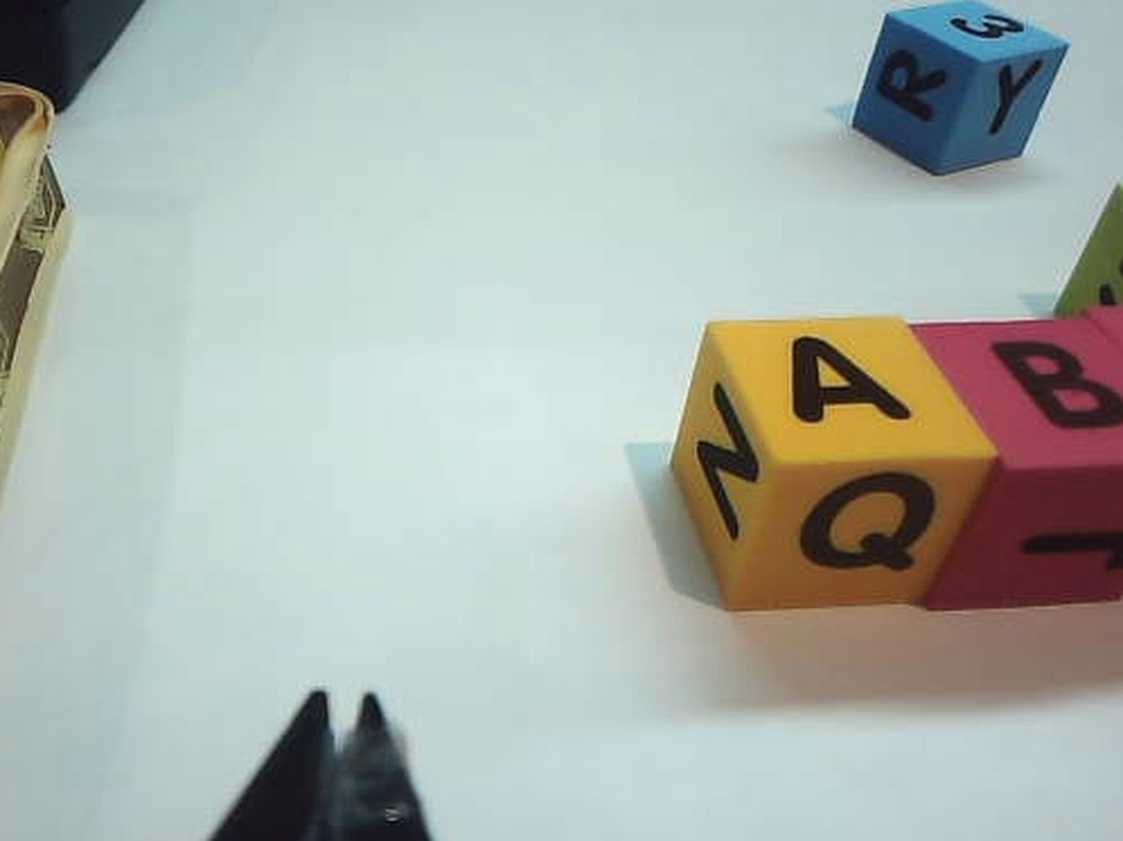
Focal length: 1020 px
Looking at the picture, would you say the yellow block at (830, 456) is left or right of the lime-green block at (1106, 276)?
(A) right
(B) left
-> B
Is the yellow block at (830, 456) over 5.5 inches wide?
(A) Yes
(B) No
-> B
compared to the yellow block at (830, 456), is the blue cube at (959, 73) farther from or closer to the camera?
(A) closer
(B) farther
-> B
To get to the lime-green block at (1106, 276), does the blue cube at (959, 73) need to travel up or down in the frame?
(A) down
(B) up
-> A
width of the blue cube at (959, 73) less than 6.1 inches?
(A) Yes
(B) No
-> A
